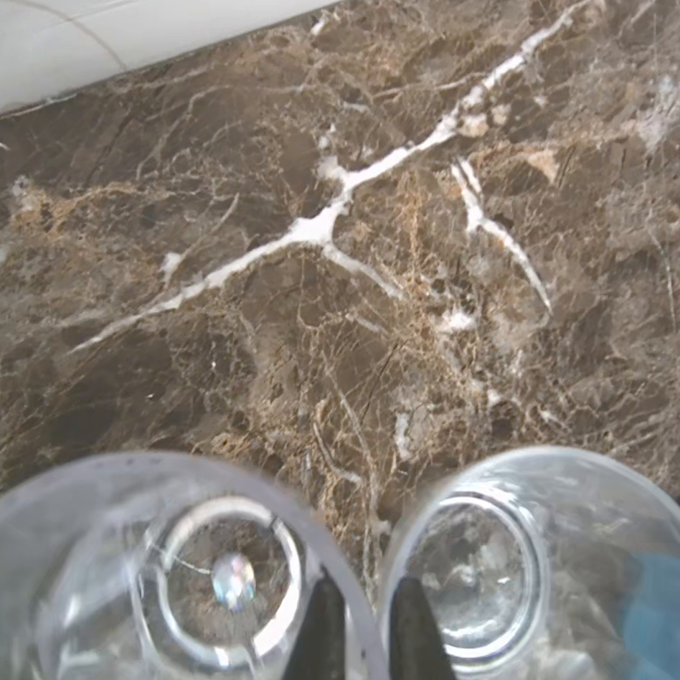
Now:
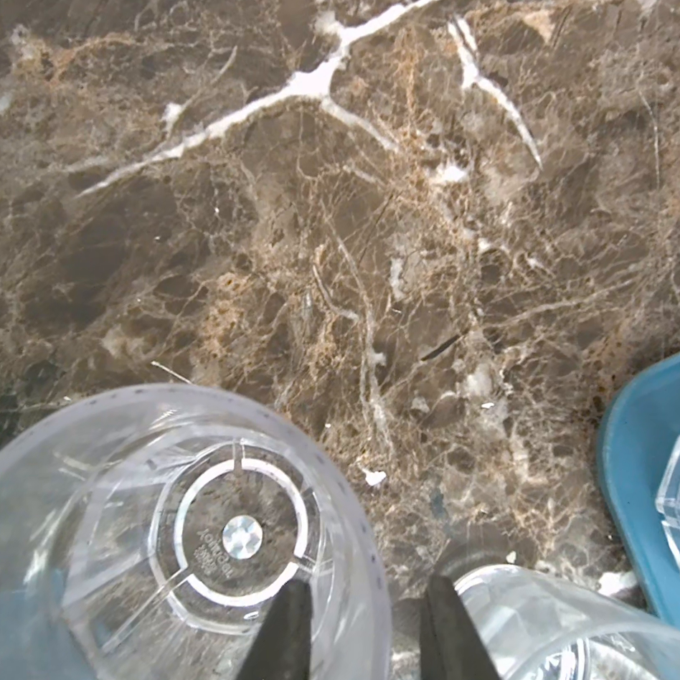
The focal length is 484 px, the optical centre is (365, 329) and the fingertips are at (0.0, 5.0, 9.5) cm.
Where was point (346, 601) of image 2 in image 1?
out of view
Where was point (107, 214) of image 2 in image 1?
[99, 371]
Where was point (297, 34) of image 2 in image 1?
[299, 180]
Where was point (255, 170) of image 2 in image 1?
[255, 321]
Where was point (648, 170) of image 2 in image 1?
[663, 313]
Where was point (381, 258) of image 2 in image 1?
[385, 413]
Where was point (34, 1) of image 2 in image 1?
[38, 152]
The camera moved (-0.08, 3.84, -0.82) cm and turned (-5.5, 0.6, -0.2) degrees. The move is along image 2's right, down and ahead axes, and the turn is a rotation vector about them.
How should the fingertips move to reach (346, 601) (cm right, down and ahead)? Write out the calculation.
In image 1: out of view, so can't triangulate
Depth by eye ≈ 11.8 cm
Right of the camera ≈ -0.4 cm
Down from the camera ≈ 6.2 cm
Offset = (right, down, depth) − fingertips = (-0.4, 6.2, 11.8) − (0.0, 5.0, 9.5) = (-0.4, 1.2, 2.3) cm
Between the fingers? no
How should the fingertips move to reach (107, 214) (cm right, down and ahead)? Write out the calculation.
In image 1: (99, 371)
Lens distortion: small, but non-square pixels can throw off triangulation
Depth by eye ≈ 18.6 cm
Right of the camera ≈ -9.9 cm
Down from the camera ≈ -4.1 cm
Offset = (right, down, depth) − fingertips = (-9.9, -4.1, 18.6) − (0.0, 5.0, 9.5) = (-9.9, -9.1, 9.1) cm
Between the fingers? no
